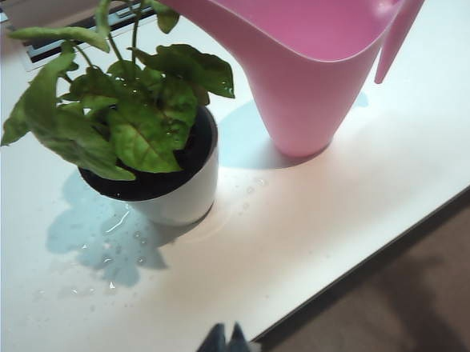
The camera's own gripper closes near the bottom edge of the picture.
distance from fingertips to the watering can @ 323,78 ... 274 mm
